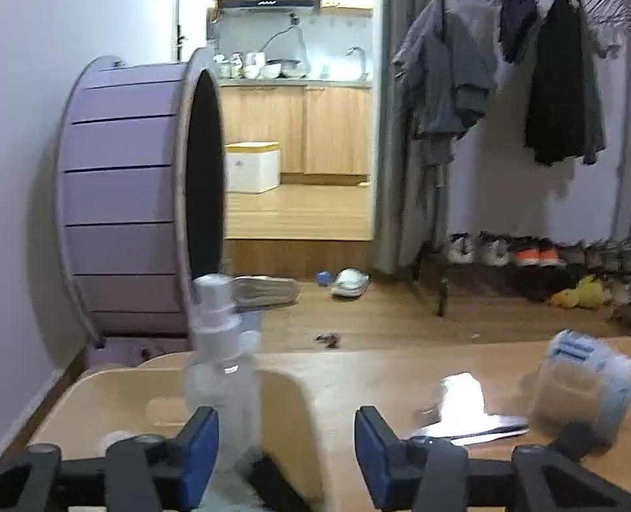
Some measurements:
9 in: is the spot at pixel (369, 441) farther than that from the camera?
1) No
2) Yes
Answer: 1) No
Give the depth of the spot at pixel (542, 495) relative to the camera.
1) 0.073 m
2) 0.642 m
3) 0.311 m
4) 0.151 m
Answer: 1) 0.073 m
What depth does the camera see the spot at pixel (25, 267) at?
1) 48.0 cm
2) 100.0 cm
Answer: 2) 100.0 cm
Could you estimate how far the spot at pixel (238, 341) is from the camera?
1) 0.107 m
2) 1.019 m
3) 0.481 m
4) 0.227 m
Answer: 4) 0.227 m
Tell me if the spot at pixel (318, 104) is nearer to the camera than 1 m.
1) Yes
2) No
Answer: 2) No
